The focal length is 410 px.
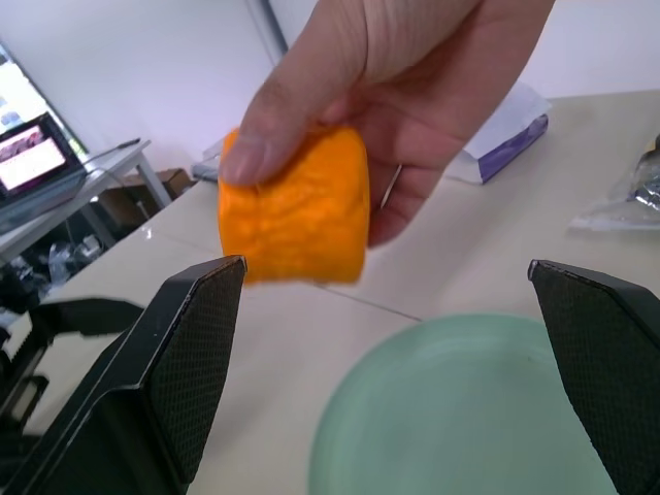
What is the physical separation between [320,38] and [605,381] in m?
0.109

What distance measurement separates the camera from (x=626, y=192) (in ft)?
1.182

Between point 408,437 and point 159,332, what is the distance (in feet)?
0.799

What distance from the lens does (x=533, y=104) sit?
0.480m

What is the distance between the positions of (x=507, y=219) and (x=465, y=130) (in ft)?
0.875

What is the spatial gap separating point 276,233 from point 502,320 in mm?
229

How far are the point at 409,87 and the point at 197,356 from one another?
4.82 inches

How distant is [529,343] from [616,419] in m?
0.231

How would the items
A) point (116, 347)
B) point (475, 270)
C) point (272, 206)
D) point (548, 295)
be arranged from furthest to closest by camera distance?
point (475, 270)
point (272, 206)
point (548, 295)
point (116, 347)

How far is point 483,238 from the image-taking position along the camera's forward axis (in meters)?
0.389

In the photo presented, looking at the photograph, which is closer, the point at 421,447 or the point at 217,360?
the point at 217,360

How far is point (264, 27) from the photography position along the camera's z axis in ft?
3.006

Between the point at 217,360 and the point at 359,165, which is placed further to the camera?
the point at 359,165

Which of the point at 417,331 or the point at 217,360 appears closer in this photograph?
the point at 217,360

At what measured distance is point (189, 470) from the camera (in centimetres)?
6.8

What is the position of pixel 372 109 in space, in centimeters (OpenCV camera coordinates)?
(2.0, -5.5, 16.4)

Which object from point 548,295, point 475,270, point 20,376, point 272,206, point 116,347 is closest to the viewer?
point 116,347

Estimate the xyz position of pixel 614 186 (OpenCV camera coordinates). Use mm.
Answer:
(268, -56, 372)

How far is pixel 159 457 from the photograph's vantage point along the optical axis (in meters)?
0.062

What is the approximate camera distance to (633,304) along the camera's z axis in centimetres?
7.0

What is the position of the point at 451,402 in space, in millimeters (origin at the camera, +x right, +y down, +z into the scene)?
(86, 105, 273)

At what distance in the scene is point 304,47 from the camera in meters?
0.120

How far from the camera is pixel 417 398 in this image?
284mm
